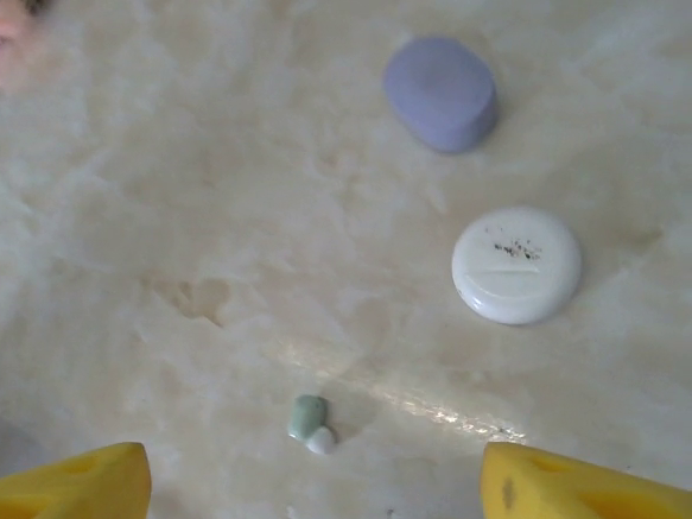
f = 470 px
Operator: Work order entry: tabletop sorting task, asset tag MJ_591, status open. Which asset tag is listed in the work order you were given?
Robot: The asset tag listed is MJ_591.
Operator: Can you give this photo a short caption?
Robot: A few small smooth objects lie scattered on a marbled surface in front of a gripper.
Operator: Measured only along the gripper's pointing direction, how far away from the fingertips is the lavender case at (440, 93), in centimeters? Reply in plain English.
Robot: Close to 16.0cm.
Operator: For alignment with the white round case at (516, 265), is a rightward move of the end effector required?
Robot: Yes
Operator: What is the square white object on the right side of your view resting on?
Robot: The white object is round rather than square, and it rests on a marbled surface.
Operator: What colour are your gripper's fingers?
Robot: Your gripper's fingers are yellow.
